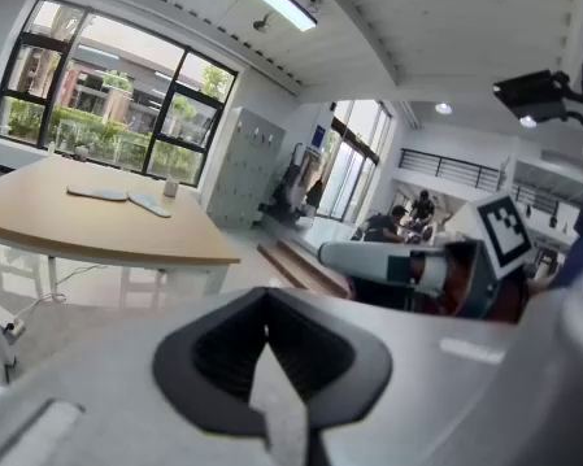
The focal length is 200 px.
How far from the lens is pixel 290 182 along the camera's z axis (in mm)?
3526

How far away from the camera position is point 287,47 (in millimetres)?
1910

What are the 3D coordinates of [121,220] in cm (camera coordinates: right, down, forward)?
(-59.6, -1.9, 53.7)

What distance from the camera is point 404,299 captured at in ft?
0.46

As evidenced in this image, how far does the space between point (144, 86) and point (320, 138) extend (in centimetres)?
343.5

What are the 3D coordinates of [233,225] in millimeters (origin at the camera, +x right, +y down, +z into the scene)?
(-916, -107, 3004)

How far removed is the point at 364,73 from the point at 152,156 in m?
3.37

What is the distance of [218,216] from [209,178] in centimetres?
58.8

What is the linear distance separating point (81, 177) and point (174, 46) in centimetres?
273.5

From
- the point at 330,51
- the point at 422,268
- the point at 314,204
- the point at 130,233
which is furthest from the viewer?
the point at 314,204

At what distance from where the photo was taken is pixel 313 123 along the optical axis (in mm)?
3587

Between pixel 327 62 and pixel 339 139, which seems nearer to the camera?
pixel 327 62

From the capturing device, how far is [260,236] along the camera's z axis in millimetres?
3152

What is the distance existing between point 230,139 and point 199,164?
94.5 centimetres

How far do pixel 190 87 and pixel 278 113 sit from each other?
1567mm

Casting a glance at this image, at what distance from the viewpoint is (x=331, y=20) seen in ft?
4.16

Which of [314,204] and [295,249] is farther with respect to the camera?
[314,204]

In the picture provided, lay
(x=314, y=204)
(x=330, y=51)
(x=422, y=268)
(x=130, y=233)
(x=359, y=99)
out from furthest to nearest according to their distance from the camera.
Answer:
(x=314, y=204) → (x=359, y=99) → (x=330, y=51) → (x=130, y=233) → (x=422, y=268)

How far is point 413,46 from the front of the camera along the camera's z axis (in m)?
1.28

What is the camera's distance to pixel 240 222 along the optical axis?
3.08 m

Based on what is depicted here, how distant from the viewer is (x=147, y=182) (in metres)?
1.04

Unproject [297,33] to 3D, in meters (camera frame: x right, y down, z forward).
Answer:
(0.192, -2.325, 1.588)

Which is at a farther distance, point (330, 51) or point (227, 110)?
point (227, 110)
